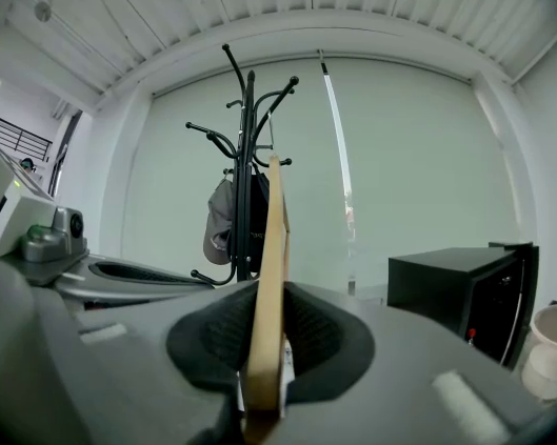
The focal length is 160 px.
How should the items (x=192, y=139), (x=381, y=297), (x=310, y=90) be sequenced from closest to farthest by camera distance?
(x=381, y=297) → (x=310, y=90) → (x=192, y=139)

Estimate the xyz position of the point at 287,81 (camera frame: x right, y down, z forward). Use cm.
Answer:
(7.6, -104.1, 91.3)

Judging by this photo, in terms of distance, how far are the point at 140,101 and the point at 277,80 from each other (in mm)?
1414

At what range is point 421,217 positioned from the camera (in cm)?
73.0

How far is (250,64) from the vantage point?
960 millimetres

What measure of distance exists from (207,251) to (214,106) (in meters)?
1.139

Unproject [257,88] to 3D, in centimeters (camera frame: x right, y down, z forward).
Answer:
(-15.7, -99.8, 94.3)

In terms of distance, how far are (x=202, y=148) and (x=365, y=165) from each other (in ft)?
3.473

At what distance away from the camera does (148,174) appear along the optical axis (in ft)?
3.383

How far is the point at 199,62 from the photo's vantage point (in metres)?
0.920

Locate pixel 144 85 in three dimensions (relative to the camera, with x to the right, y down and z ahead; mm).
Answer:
(-1425, -1397, 992)

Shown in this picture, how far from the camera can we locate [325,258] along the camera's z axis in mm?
798

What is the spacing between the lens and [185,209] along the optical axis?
3.096ft

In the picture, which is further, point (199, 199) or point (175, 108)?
point (175, 108)

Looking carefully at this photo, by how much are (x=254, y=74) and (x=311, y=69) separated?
85.9 centimetres

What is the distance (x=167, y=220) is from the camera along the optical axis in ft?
3.155

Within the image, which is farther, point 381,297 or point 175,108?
point 175,108

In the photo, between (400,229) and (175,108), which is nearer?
(400,229)

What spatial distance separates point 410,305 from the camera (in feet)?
1.331

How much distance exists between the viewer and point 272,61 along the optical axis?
0.939 m

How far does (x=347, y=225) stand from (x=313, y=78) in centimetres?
108.7

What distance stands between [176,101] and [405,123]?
1.904m

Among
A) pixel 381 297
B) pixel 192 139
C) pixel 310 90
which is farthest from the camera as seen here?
pixel 192 139
